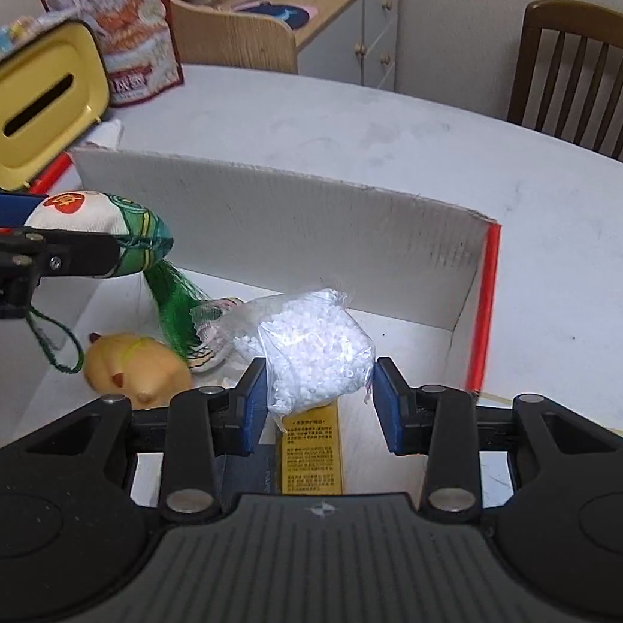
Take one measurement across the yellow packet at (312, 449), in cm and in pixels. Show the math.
Actual size ≈ 3.3 cm
Edges: (277, 451), (341, 448)
Apparent size = √((341 − 277)² + (451 − 448)²) = 64 px
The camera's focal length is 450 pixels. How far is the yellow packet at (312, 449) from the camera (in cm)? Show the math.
Distance = focal length × actual size ÷ apparent size = 450 × 3.3 ÷ 64 = 23.2 cm
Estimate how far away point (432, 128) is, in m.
0.440
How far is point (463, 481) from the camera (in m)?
0.060
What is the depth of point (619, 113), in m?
0.839
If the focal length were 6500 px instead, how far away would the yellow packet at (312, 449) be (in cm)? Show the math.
Distance = focal length × actual size ÷ apparent size = 6500 × 3.3 ÷ 64 = 335.2 cm
